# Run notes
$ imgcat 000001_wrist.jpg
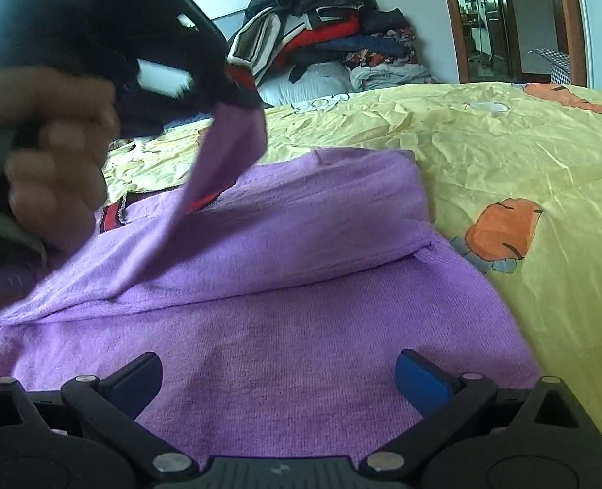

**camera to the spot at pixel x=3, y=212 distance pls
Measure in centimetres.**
I'd estimate 8.1 cm.

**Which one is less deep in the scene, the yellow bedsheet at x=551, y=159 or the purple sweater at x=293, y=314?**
Should be the purple sweater.

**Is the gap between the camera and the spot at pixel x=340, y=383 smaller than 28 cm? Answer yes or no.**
Yes.

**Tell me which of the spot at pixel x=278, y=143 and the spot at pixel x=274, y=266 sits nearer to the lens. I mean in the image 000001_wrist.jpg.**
The closer one is the spot at pixel x=274, y=266.

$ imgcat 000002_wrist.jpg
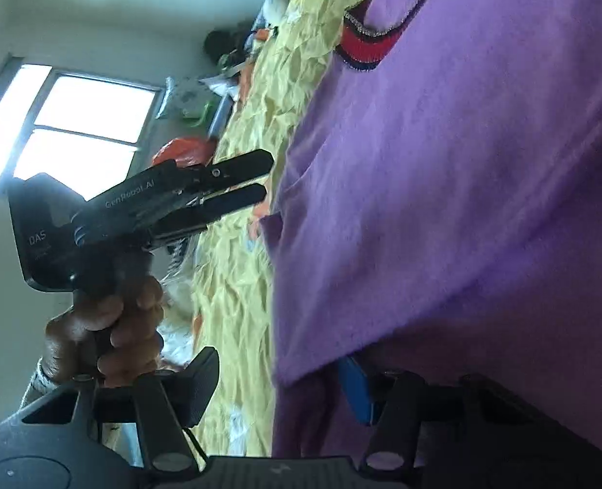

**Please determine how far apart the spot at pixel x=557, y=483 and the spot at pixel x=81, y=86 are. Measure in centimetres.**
Best guess: 299.2 cm.

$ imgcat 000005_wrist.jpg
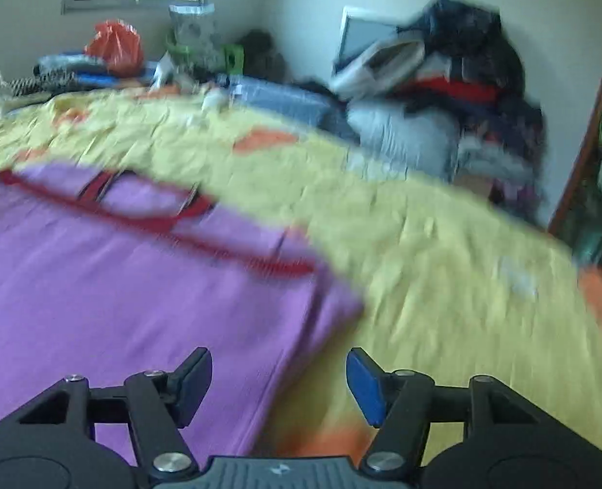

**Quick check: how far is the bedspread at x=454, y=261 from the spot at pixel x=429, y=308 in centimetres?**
I'd say 9.1 cm.

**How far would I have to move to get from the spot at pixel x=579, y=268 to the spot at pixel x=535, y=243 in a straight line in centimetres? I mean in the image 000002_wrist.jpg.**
Roughly 1.9 cm in a straight line.

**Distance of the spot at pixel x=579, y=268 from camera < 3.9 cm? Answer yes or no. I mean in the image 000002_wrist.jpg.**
No.

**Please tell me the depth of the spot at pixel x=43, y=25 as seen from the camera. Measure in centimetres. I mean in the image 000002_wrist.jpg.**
Roughly 211.1 cm from the viewpoint.

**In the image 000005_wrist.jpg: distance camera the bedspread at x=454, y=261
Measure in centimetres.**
34.4 cm or so.

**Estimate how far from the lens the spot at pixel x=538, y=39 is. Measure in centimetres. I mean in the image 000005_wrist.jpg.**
About 150.1 cm.

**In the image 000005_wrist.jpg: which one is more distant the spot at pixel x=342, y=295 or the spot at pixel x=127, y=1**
The spot at pixel x=127, y=1, it's more distant.

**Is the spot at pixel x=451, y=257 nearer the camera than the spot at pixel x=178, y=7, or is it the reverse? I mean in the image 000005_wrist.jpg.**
Going with the spot at pixel x=451, y=257.

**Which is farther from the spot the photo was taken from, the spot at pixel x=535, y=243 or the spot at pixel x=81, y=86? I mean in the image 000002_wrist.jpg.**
The spot at pixel x=81, y=86 is deeper.

